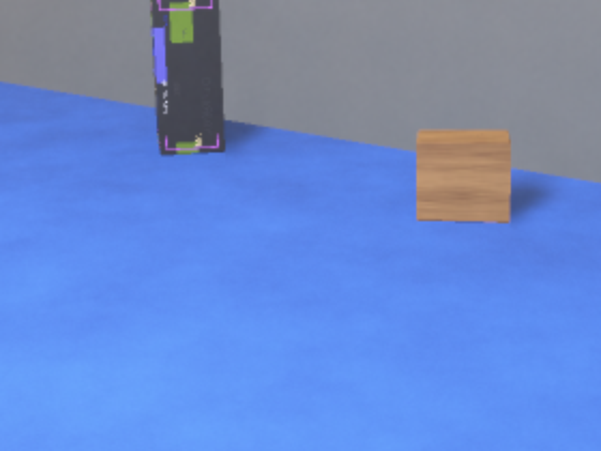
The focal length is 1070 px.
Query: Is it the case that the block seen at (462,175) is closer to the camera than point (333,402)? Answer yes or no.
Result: no
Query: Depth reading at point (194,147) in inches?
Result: ~25.1 inches
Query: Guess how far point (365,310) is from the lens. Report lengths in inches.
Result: ~15.6 inches
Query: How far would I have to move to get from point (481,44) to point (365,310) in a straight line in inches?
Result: ~101.5 inches
